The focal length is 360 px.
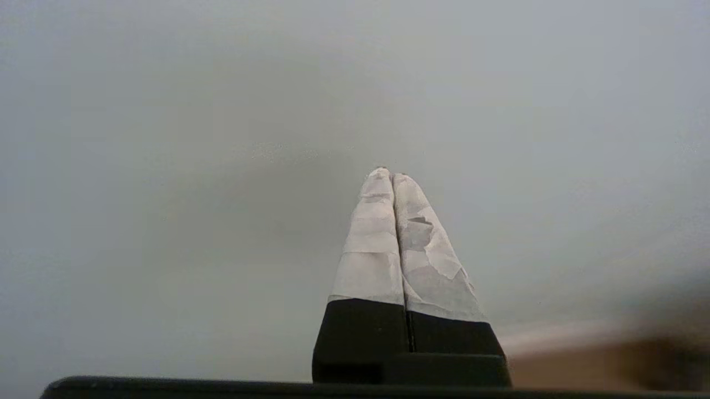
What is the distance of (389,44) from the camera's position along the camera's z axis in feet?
0.793

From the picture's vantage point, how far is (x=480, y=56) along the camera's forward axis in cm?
26.1
